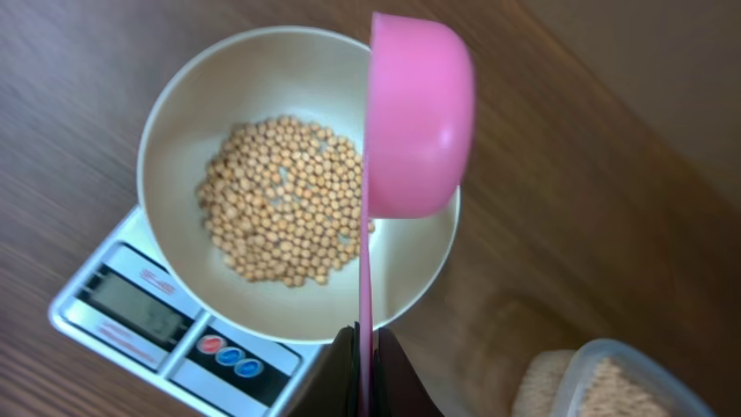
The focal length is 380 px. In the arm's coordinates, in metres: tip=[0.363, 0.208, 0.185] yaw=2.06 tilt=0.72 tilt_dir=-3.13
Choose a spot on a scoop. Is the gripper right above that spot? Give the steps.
Scoop: at (420, 74)
Spot straight below the gripper: (284, 311)
Gap right in the picture ≈ 0.011 m
Gap up in the picture ≈ 0.071 m
Picture right, in the arm's axes = (cos(yaw), sin(yaw)) = (cos(2.06), sin(2.06)) = (-0.470, 0.883)
Picture up, in the arm's axes = (-sin(yaw), cos(yaw)) = (-0.883, -0.470)
Move = gap right * picture right + gap up * picture up = 0.011 * (-0.470, 0.883) + 0.071 * (-0.883, -0.470) = (-0.068, -0.024) m
New position = tip + move = (0.363, 0.208) + (-0.068, -0.024) = (0.295, 0.184) m
Length of the move = sqrt((-0.068)^2 + (-0.024)^2) = 0.072 m
Lined up (within 0.02 m)? 0.072 >= 0.02, so no
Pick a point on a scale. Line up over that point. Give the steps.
Scale: at (122, 308)
Spot straight below the gripper: (284, 311)
Gap right in the picture ≈ -0.090 m
Gap up in the picture ≈ -0.001 m
Picture right, in the arm's axes = (cos(yaw), sin(yaw)) = (cos(2.06), sin(2.06)) = (-0.470, 0.883)
Picture up, in the arm's axes = (-sin(yaw), cos(yaw)) = (-0.883, -0.470)
Move = gap right * picture right + gap up * picture up = -0.090 * (-0.470, 0.883) + (-0.001) * (-0.883, -0.470) = (0.043, -0.079) m
New position = tip + move = (0.363, 0.208) + (0.043, -0.079) = (0.406, 0.129) m
Length of the move = sqrt(0.043^2 + (-0.079)^2) = 0.090 m
Lined up already (within 0.02 m)? 0.090 >= 0.02, so no
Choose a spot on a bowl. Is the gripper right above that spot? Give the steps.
Bowl: at (284, 70)
Spot straight below the gripper: (284, 311)
Gap right in the picture ≈ -0.008 m
Gap up in the picture ≈ 0.142 m
Picture right, in the arm's axes = (cos(yaw), sin(yaw)) = (cos(2.06), sin(2.06)) = (-0.470, 0.883)
Picture up, in the arm's axes = (-sin(yaw), cos(yaw)) = (-0.883, -0.470)
Move = gap right * picture right + gap up * picture up = -0.008 * (-0.470, 0.883) + 0.142 * (-0.883, -0.470) = (-0.122, -0.074) m
New position = tip + move = (0.363, 0.208) + (-0.122, -0.074) = (0.241, 0.134) m
Length of the move = sqrt((-0.122)^2 + (-0.074)^2) = 0.143 m
Lined up (within 0.02 m)? 0.143 >= 0.02, so no
